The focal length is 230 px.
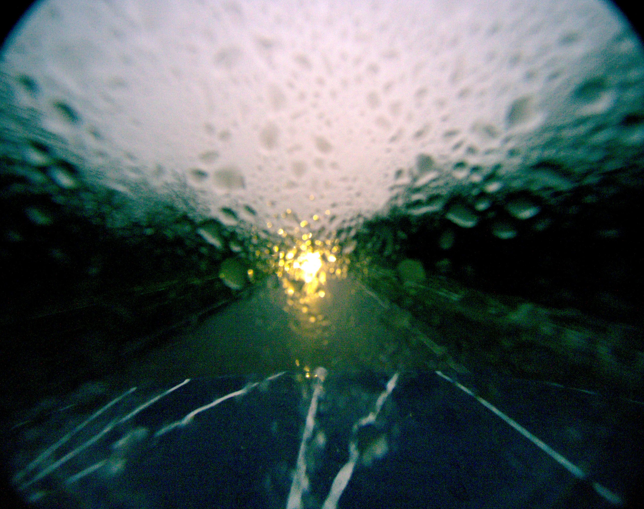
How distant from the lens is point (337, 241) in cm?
6296

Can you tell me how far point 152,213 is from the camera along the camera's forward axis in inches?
1005

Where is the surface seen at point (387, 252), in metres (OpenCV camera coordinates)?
(8.76, -0.61, 30.88)

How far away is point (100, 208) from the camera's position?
39897 millimetres

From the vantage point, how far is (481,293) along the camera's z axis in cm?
1016

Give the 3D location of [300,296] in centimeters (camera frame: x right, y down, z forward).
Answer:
(-90, 155, 896)

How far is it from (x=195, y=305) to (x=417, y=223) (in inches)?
816

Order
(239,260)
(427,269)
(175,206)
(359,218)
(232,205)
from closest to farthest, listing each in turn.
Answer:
(427,269), (175,206), (239,260), (232,205), (359,218)

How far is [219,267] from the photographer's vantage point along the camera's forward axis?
25.9 m

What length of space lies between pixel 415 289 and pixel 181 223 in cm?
2353

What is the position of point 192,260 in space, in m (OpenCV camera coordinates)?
(-14.64, 0.37, 25.42)

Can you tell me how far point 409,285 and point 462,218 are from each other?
6.86m

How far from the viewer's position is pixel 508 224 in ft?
42.6

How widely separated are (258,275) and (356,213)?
3259 cm

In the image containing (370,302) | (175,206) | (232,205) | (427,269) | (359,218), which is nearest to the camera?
(370,302)

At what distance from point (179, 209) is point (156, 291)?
691 inches

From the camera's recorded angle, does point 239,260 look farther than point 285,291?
Yes

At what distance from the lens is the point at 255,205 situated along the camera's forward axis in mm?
41428

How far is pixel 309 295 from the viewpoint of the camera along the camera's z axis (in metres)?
8.87

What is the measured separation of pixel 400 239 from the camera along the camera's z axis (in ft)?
86.9

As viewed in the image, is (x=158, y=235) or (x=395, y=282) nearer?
(x=395, y=282)

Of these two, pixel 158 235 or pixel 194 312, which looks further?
pixel 158 235

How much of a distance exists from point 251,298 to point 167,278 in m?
12.4
